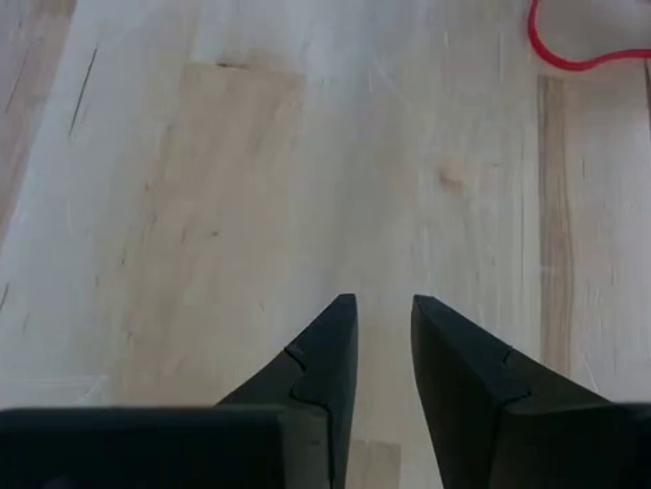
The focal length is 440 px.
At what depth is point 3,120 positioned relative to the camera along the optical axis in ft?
0.52

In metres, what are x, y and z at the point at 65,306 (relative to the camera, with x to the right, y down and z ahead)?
(-0.081, 0.019, 0.143)

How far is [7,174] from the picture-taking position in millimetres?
154

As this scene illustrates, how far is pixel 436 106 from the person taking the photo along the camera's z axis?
0.527 ft

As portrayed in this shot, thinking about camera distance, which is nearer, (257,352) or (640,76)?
(257,352)

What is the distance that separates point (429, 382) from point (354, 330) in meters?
0.02

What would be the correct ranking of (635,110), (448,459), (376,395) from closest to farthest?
(448,459) → (376,395) → (635,110)

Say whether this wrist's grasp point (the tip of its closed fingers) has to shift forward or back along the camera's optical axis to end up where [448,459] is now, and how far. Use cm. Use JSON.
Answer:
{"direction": "back", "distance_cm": 2.8}

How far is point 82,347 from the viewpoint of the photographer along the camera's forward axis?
140 mm

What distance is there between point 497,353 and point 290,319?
0.08 m

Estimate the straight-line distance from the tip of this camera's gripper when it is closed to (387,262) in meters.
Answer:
0.04

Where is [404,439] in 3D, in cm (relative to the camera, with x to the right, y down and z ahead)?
(2.4, 5.9, 13.3)

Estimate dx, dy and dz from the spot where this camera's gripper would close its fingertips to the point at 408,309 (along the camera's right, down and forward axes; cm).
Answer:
(1.0, 0.3, 3.4)

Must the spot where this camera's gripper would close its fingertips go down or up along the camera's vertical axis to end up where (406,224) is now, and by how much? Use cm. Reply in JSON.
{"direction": "up", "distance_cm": 2.5}

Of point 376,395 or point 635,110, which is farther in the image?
point 635,110

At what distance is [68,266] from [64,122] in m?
0.05

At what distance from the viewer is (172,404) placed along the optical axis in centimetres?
13.6

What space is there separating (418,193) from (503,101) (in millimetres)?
50

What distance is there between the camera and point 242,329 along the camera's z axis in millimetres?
141

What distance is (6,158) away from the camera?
0.15 meters

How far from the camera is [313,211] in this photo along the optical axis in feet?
0.49

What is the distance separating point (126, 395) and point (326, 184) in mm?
91

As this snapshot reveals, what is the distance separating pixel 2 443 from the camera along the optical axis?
0.117 feet

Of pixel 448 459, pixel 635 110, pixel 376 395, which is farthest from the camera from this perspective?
pixel 635 110

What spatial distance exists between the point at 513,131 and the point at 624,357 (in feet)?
0.28

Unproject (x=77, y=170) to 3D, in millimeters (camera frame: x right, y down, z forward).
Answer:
(-84, -25, 154)
